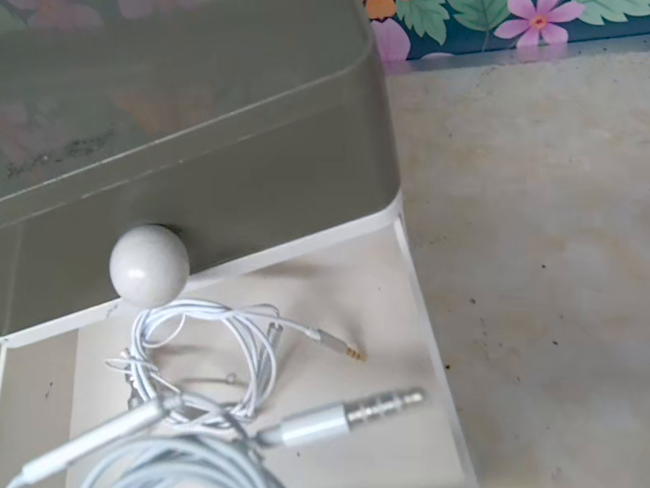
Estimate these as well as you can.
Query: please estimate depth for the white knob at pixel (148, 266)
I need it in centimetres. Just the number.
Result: 18.9
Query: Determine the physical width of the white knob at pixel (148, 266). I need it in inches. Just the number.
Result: 1.1
